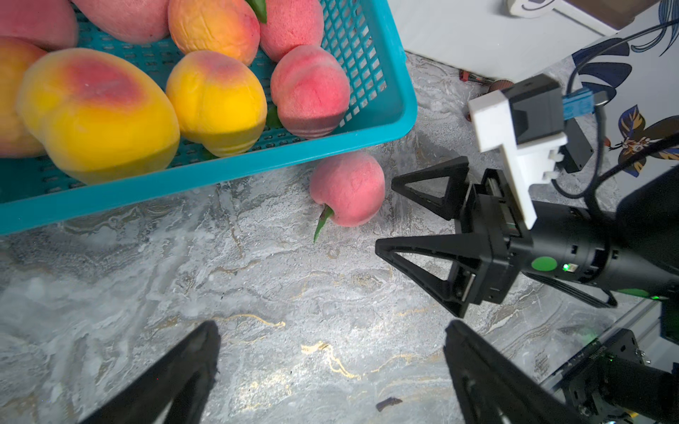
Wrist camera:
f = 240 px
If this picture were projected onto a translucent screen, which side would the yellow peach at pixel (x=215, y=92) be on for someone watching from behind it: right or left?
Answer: Right
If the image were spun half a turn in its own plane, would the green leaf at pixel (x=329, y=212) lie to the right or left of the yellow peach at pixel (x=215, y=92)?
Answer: Left
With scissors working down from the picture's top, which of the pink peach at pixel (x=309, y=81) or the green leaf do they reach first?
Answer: The pink peach
